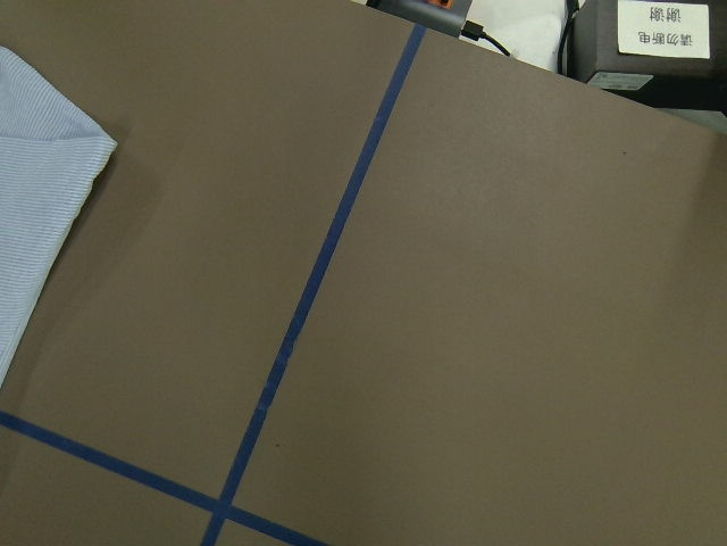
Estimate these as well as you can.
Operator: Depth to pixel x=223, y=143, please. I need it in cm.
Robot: about 41 centimetres
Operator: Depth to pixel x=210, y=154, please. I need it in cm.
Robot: about 41 centimetres
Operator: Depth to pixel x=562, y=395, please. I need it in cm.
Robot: about 39 centimetres
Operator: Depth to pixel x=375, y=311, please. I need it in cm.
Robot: about 40 centimetres
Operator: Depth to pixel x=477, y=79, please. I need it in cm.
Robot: about 42 centimetres
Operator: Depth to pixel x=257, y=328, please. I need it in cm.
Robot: about 39 centimetres
